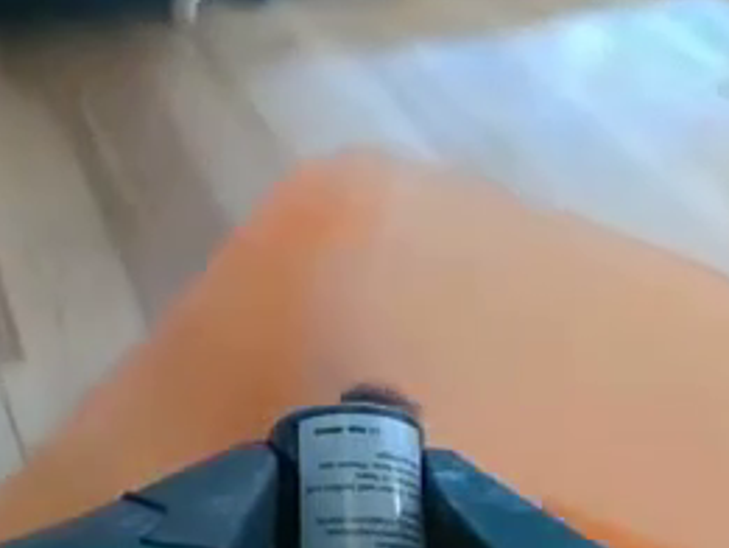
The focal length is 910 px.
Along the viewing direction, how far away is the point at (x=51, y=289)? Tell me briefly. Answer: Maybe 0.239 m.
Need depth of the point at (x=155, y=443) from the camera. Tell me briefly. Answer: The depth is 0.206 m.
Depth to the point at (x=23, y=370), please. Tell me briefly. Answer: It's 0.216 m away.
